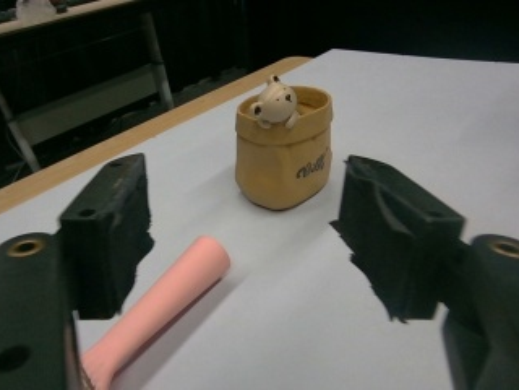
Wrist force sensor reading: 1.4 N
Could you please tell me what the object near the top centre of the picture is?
A tan pot with an animal figure
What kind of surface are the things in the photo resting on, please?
A white tabletop
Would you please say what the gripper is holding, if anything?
The gripper isn't holding anything between its fingers.
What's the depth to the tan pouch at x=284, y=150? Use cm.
Approx. 25.9 cm
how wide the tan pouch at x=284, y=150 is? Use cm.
Approx. 7.4 cm
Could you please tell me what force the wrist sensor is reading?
The wrist force sensor is reading 1.4 N.
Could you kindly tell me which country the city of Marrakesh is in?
Morocco
